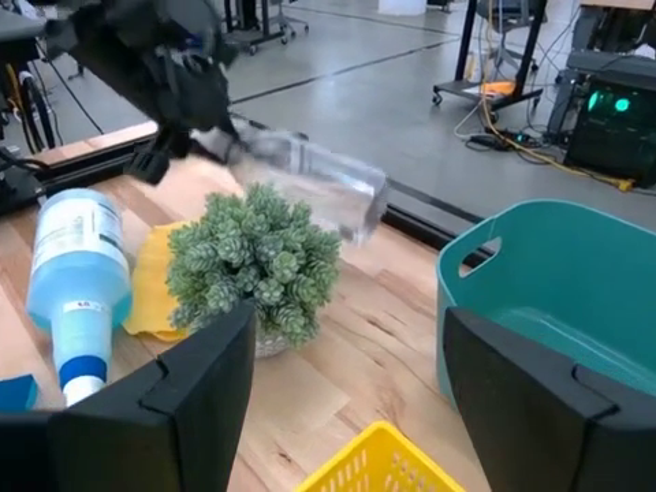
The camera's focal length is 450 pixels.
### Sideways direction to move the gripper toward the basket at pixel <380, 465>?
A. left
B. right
B

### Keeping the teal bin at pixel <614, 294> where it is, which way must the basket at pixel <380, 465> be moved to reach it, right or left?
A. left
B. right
B

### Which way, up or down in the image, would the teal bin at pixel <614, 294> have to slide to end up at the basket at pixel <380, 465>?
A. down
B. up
A

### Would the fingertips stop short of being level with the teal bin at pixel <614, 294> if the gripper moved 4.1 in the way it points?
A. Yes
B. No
A

